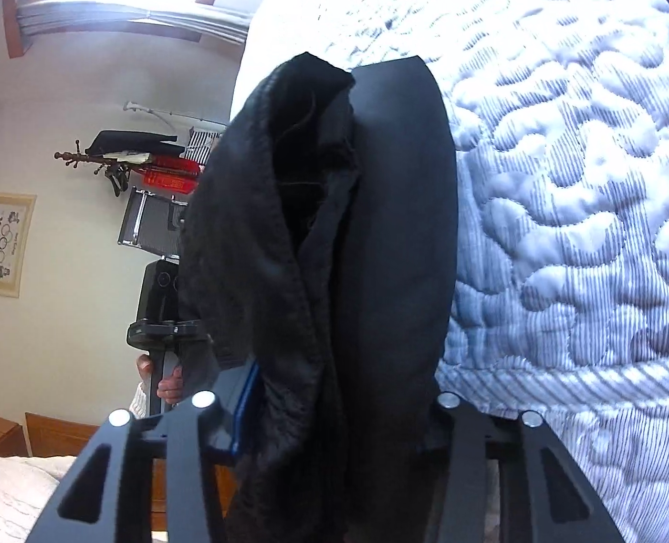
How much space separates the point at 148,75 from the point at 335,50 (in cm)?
267.0

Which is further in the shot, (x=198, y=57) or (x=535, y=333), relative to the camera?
(x=198, y=57)

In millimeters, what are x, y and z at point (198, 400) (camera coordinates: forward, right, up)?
(73, -40, -38)

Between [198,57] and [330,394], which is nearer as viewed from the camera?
[330,394]

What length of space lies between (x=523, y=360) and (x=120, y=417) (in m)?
0.145

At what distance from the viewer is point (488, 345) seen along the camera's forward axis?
114 mm

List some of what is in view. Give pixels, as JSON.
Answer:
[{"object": "pants", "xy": [339, 257]}, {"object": "quilted bed", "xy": [587, 199]}, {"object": "wall poster", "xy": [3, 242]}]

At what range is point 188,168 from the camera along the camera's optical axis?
213.7 cm

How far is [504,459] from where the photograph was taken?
0.194ft

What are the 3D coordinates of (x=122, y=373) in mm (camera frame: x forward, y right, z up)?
(1880, -1786, -867)

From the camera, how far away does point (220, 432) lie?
67 mm

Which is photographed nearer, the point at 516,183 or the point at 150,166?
the point at 516,183

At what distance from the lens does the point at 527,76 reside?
0.089 m

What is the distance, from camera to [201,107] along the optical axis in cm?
230.3

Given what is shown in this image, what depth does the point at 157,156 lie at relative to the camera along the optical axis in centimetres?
190.0

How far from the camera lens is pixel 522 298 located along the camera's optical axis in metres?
0.102

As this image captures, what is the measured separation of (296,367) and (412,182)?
0.078 metres

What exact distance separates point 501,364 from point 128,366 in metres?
2.678
